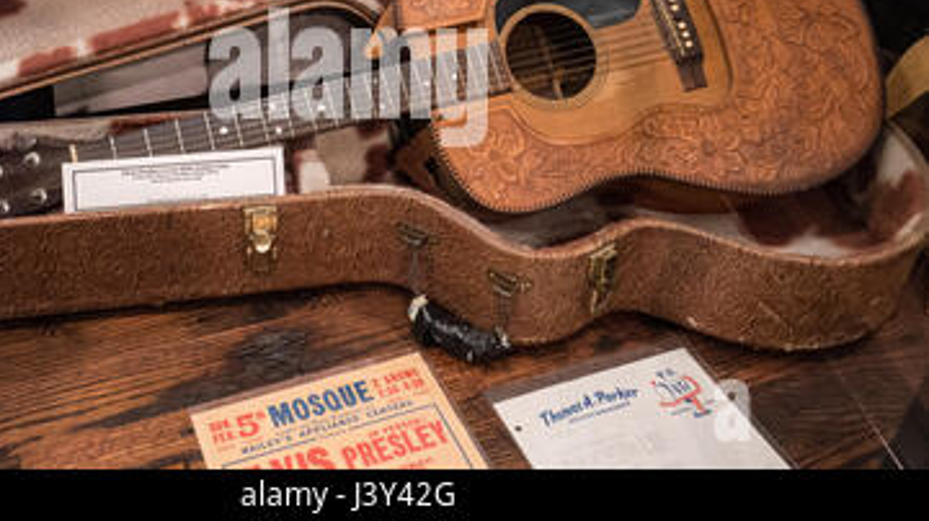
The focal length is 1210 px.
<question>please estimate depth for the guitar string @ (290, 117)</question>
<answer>1256 mm</answer>
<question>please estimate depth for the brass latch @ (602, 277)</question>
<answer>1219 mm</answer>
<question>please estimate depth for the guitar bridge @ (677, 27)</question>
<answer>1300 mm</answer>
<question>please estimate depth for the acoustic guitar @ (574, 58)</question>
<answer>1342 mm</answer>
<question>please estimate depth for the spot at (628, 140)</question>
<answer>1257 mm</answer>
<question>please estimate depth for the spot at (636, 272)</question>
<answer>1247 mm</answer>
